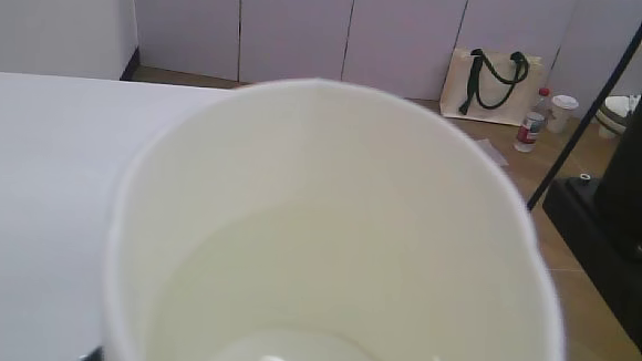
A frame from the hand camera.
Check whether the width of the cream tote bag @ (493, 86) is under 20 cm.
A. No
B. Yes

A. No

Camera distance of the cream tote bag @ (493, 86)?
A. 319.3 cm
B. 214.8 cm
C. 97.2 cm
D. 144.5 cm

B. 214.8 cm

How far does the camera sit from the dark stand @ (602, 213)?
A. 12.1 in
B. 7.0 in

A. 12.1 in

